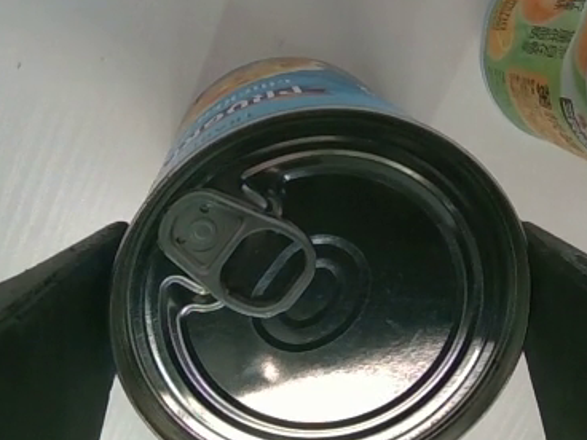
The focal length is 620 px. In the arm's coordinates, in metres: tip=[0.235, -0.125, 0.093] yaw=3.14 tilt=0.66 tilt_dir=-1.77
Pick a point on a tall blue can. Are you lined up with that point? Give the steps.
Tall blue can: pixel (318, 337)
Spot straight below the gripper: (319, 239)
Offset right in the picture ≈ -0.004 m
Offset up in the picture ≈ -0.009 m
Picture right, in the arm's axes = (cos(yaw), sin(yaw)) = (cos(3.14), sin(3.14)) = (-1.000, 0.002)
Picture up, in the arm's axes = (-sin(yaw), cos(yaw)) = (-0.002, -1.000)
Move = offset right × picture right + offset up × picture up = -0.004 × (-1.000, 0.002) + (-0.009) × (-0.002, -1.000) = (0.004, 0.009) m
New position = tip + move = (0.235, -0.125) + (0.004, 0.009) = (0.239, -0.116) m
Distance to move = √(0.004² + 0.009²) = 0.010 m
Lined up (within 0.02 m)? 0.010 < 0.02, so yes
